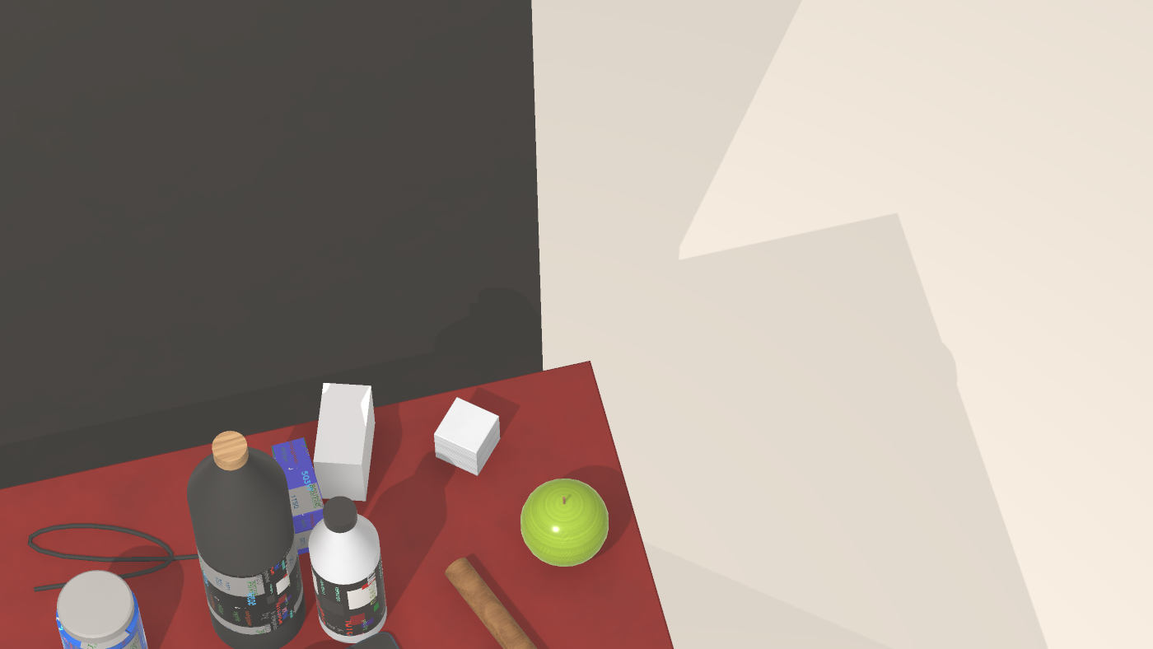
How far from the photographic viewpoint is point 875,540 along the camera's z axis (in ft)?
14.683

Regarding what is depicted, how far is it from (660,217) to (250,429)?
0.746 metres

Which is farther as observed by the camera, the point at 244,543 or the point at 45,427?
the point at 45,427

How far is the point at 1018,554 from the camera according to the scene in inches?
175.77

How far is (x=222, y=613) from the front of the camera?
11.407 feet

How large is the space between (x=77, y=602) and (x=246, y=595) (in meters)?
0.150

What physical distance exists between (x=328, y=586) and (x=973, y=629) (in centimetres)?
119.0

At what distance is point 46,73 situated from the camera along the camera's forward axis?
11.602ft

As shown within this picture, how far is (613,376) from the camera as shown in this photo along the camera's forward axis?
4.592 metres

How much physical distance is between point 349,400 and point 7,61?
1.456 feet

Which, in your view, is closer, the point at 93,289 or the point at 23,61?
the point at 23,61

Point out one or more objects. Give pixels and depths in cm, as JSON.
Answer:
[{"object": "jar", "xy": [99, 613], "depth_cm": 341.3}]

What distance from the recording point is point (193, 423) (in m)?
4.130

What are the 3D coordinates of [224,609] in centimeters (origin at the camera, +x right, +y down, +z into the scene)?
(-31.7, 25.6, 346.4)

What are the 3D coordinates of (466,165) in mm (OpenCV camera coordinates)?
(-110, -159, 3835)

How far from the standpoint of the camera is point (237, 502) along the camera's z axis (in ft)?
10.867

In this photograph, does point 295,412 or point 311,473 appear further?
point 295,412

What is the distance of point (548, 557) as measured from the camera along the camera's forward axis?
11.583 ft
